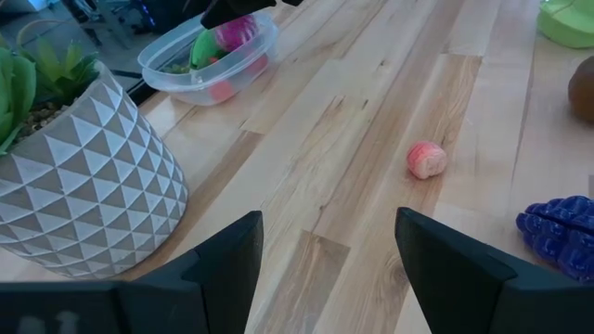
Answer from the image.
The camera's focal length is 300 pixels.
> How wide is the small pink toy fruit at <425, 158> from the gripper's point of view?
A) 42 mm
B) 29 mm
B) 29 mm
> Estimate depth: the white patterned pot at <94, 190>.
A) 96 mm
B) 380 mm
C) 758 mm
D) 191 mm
D) 191 mm
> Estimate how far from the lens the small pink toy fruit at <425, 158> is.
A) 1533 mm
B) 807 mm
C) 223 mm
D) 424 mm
C) 223 mm
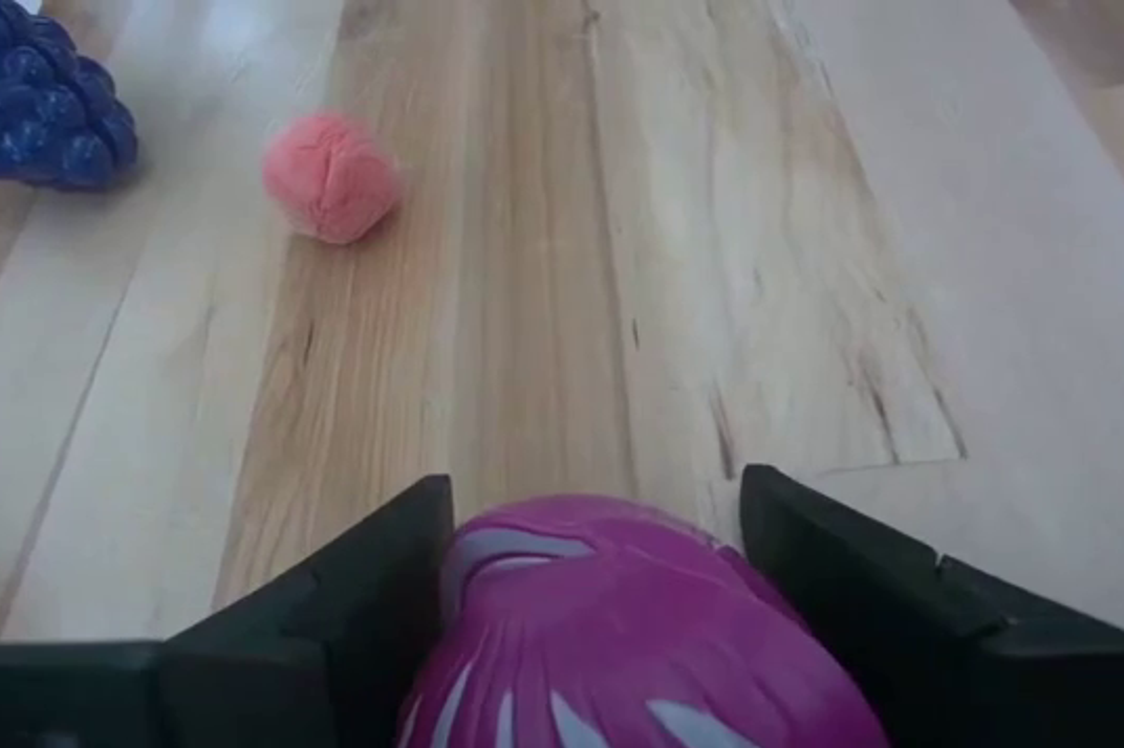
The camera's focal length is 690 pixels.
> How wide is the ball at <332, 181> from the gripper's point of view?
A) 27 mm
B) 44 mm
A) 27 mm
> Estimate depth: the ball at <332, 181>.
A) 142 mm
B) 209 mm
A) 142 mm
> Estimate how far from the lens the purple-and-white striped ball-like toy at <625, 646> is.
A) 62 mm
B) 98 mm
A) 62 mm
